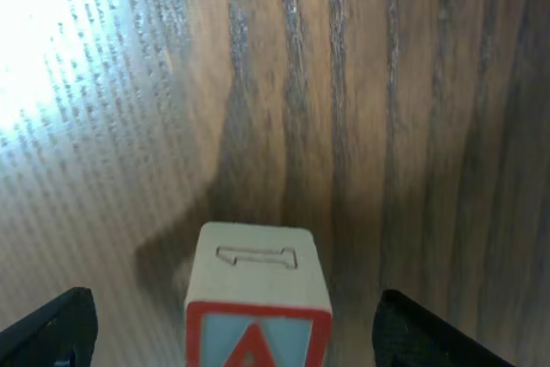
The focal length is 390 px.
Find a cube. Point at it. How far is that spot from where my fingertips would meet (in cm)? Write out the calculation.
Where the fingertips would meet: at (227, 310), depth ≈ 9.5 cm
Cube: at (258, 309), depth ≈ 7.8 cm
Ahead = object depth − fingertip depth = 7.8 − 9.5 = -1.7 cm
Right of the fingertips ≈ 0.6 cm
Down from the fingertips ≈ -0.6 cm
Total distance = √(ahead² + right² + down²) = √((-1.7)² + 0.6² + (-0.6)²) = 1.9 cm
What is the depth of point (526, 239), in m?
0.10
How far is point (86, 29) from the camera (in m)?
0.09
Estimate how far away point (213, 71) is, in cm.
8.9
